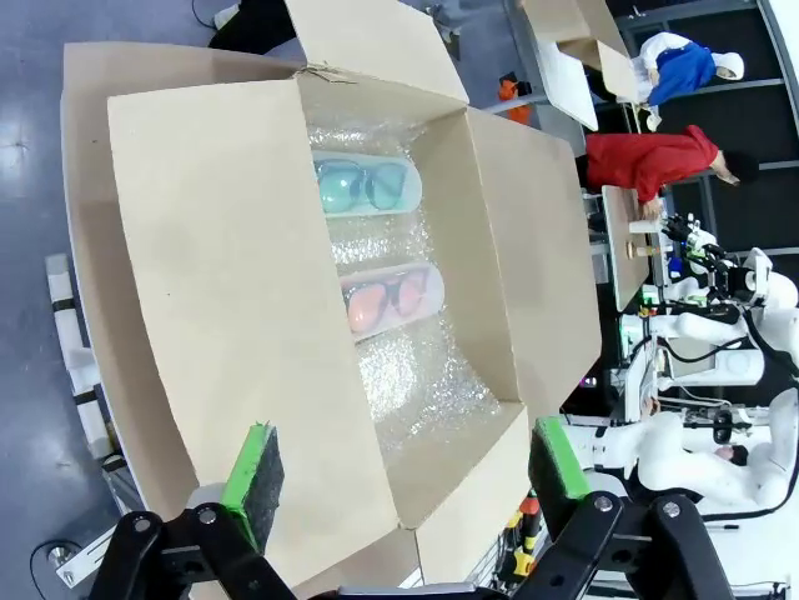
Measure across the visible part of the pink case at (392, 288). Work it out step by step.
Physical span ≈ 6.5 cm
Edges: (388, 268), (401, 325)
Span in pixels = √((401 - 388)² + (325 - 268)²) = 58 px
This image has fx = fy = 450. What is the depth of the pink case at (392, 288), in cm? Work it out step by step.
Distance from the camera = focal length × physical span / span in pixels = 450 × 6.5 / 58 = 50.4 cm
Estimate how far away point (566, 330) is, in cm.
96.4
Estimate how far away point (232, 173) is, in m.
0.257
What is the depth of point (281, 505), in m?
0.263
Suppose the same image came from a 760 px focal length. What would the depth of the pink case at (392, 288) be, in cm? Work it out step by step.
Distance from the camera = focal length × physical span / span in pixels = 760 × 6.5 / 58 = 85.2 cm
